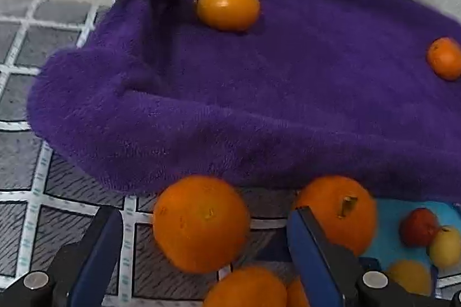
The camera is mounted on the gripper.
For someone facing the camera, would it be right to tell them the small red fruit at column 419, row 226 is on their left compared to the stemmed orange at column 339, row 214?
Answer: yes
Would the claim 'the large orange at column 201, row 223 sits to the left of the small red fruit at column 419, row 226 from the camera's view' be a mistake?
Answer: no
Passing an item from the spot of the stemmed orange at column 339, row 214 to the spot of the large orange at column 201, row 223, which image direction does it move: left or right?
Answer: left
